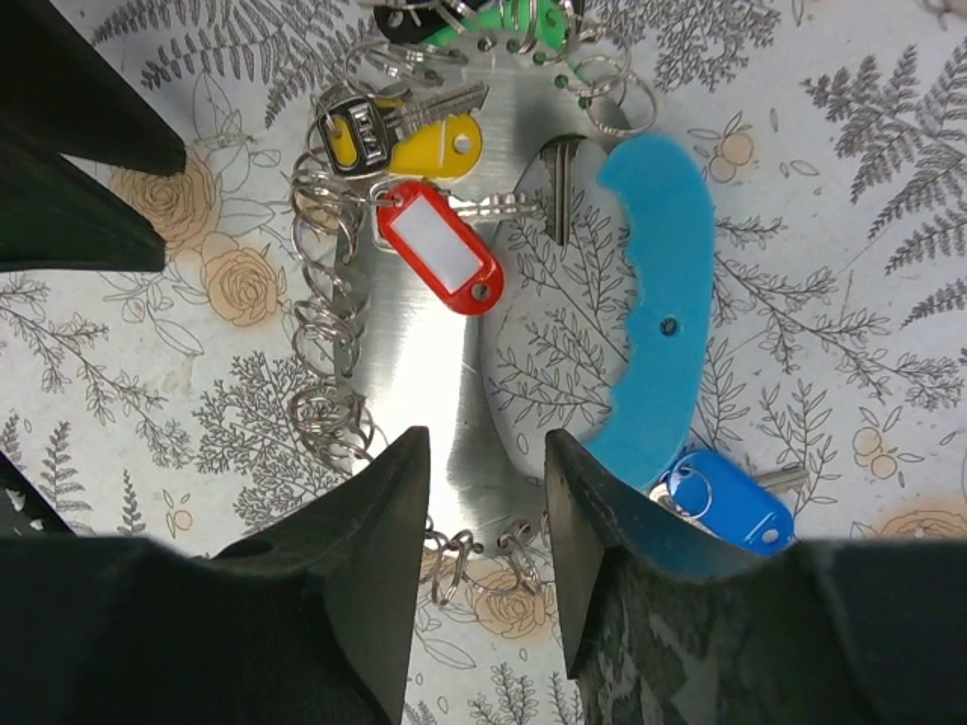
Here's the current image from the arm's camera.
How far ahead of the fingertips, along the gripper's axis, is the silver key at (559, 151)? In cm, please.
9.4 cm
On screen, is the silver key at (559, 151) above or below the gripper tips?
above
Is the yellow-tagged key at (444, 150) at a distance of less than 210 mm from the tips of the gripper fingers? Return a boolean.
true
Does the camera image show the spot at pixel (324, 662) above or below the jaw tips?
below
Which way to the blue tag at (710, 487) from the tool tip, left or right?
right
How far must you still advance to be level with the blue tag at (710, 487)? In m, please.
0.013 m
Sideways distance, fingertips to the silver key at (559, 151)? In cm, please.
2.3 cm right
